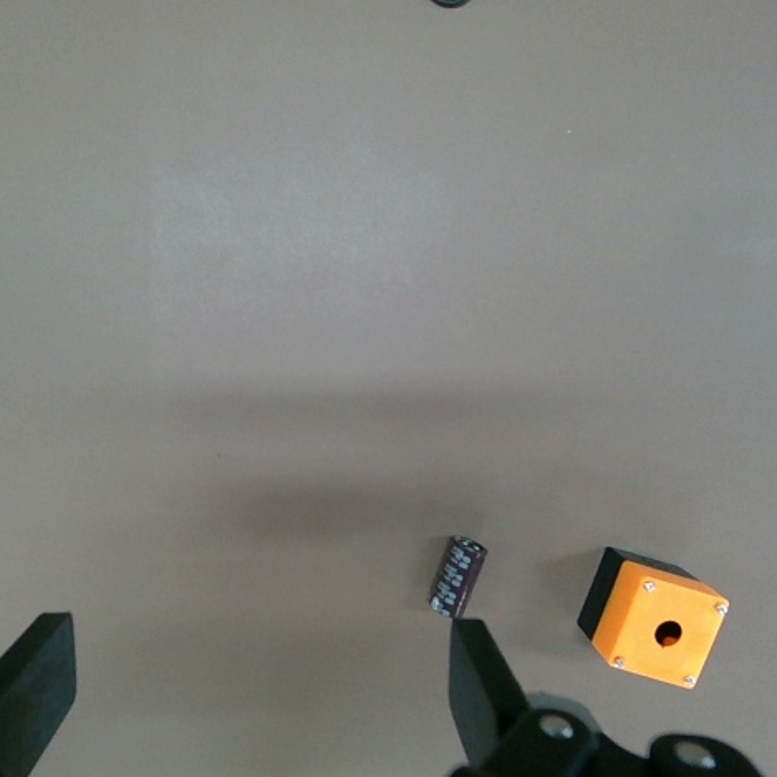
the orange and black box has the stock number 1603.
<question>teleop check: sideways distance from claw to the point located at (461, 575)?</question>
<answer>right: 137 mm</answer>
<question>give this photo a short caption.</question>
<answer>gripper over small parts on a grey surface</answer>
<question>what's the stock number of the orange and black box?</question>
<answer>its stock number is 1603.</answer>
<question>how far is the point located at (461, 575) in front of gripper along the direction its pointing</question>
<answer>343 mm</answer>
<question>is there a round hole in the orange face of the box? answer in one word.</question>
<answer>yes</answer>
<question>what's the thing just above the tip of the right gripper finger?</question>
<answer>it's a small dark cylinder with pale markings that looks like a capacitor.</answer>
